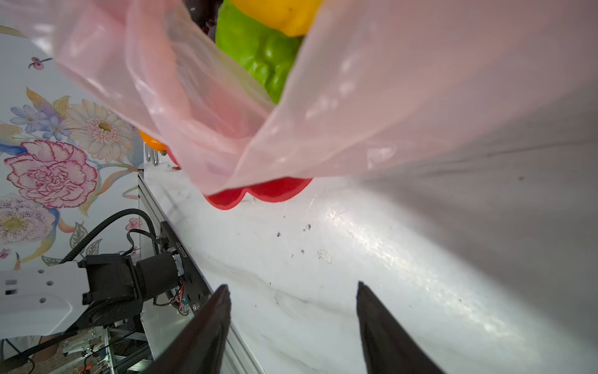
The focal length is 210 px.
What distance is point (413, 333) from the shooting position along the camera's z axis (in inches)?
4.98

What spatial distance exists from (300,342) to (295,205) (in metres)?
0.12

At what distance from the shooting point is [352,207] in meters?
0.14

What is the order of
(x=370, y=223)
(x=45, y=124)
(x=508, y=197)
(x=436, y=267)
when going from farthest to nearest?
(x=45, y=124) > (x=370, y=223) > (x=436, y=267) > (x=508, y=197)

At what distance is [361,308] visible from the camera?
0.298ft

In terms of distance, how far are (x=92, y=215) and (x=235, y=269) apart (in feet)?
1.72

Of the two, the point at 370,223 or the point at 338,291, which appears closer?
the point at 370,223

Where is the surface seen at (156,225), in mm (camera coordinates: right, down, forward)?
(-317, 99, 489)

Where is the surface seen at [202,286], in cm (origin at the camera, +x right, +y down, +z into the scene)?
(-14.2, 15.7, 33.0)

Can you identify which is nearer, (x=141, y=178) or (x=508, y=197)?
(x=508, y=197)

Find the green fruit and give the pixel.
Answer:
(258,55)

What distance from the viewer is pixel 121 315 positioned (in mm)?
308

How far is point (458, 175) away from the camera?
104 millimetres

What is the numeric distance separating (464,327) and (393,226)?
0.184ft

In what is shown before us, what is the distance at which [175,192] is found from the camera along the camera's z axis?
0.38 meters

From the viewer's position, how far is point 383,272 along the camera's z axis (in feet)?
0.44

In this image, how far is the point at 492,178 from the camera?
9.5 cm

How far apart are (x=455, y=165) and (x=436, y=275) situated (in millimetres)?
56
